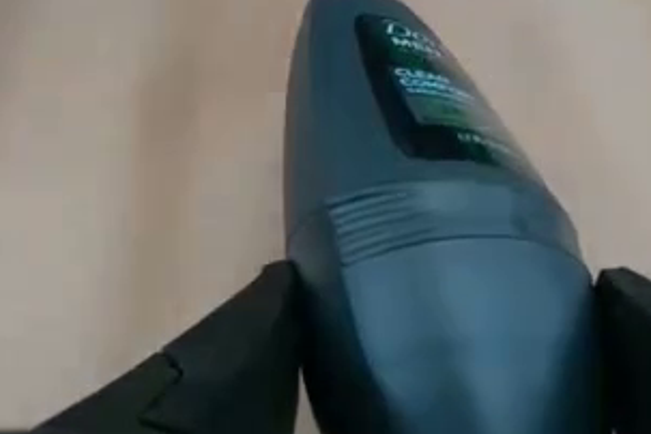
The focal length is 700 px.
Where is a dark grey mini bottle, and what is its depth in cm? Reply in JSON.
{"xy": [430, 237], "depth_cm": 8.6}
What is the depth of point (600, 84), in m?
0.191
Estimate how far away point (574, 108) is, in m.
0.186
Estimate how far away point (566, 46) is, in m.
0.197
